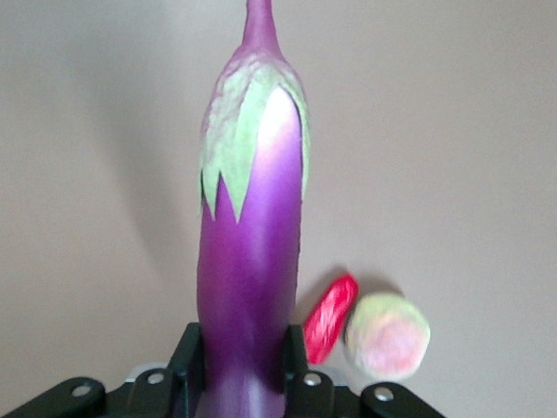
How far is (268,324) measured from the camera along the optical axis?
0.130m

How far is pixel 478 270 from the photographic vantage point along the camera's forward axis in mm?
425

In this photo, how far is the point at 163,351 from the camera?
397mm

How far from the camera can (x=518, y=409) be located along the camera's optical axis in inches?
17.70

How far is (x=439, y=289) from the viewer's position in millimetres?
422

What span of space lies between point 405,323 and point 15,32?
425mm

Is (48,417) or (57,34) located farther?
(57,34)

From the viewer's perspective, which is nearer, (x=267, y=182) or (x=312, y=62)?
(x=267, y=182)

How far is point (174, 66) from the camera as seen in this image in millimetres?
367

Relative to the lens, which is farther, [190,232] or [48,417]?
[190,232]

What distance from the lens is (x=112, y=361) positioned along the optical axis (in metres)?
0.392

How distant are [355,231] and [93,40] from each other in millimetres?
298

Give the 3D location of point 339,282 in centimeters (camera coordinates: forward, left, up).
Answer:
(39.8, -5.9, -7.1)

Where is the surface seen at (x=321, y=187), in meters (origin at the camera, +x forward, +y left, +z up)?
(0.396, -0.041, 0.020)

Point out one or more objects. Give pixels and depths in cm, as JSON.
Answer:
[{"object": "eggplant", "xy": [251, 225], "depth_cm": 12.0}]

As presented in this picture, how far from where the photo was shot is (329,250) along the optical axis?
1.327ft

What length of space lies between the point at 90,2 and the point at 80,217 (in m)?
0.191

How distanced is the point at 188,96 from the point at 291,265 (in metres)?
0.282
